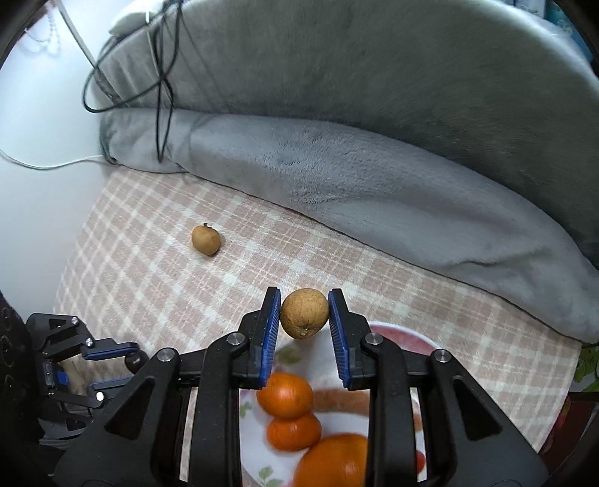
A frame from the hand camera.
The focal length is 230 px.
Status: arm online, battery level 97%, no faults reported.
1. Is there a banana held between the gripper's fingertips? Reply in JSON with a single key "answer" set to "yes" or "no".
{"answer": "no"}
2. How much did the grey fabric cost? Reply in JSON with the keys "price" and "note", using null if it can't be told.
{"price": null, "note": "The photo doesn't show what the grey fabric cost."}
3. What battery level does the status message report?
The reported battery level is 97%.
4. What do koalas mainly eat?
Koalas mainly eat eucalyptus leaves.
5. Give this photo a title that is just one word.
Grasping
6. Measure the spot at (318,173) to the flowered plate @ (397,335), straight line. Use mm. Just the number.
132
